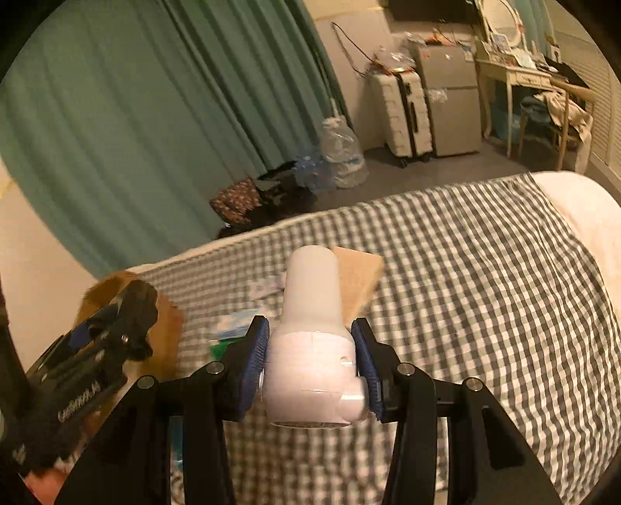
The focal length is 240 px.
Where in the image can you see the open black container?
I'd need a view that shows the open black container, and this one doesn't.

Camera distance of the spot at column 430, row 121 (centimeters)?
121.0 cm.

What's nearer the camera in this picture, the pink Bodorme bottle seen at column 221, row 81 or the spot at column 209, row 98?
There isn't a pink Bodorme bottle in this view.

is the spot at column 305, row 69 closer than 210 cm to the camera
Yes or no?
Yes.

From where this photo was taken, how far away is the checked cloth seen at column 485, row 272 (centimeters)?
23.4 cm.

